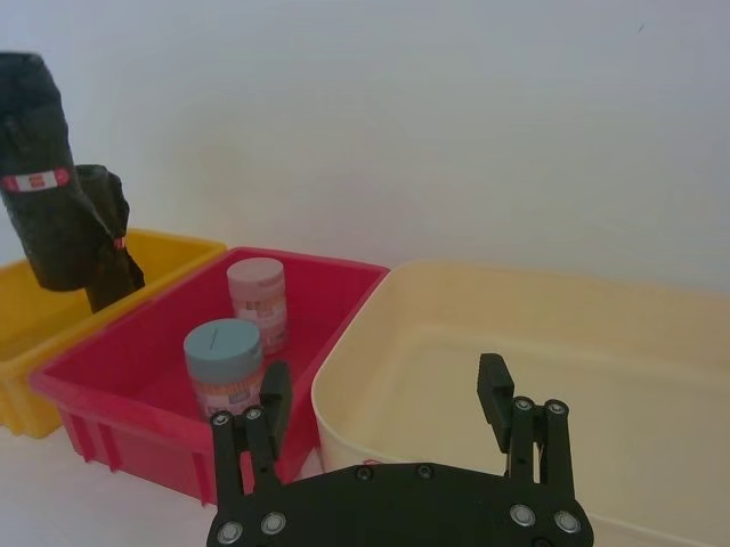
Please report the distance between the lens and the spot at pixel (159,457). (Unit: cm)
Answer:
27.2 cm
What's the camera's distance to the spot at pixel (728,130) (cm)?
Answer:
38.2 cm
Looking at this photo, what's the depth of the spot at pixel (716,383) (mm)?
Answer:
377 mm
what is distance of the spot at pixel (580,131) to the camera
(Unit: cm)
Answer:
41.3 cm
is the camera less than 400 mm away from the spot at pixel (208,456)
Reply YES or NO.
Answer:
YES
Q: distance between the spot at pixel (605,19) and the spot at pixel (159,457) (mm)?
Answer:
478 mm
